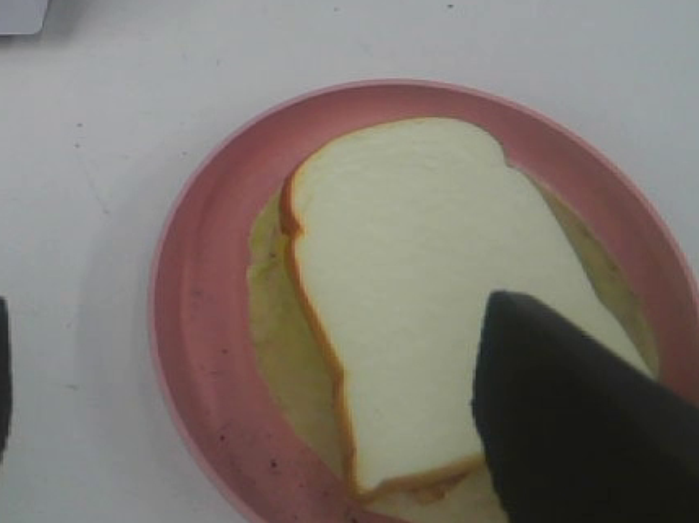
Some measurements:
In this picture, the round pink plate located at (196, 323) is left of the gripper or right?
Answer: Left
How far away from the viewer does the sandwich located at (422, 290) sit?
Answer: Approx. 0.294 meters
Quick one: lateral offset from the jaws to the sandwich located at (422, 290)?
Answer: 0.068 meters to the right
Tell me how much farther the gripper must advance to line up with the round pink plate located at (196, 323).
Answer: Approx. 0.183 meters
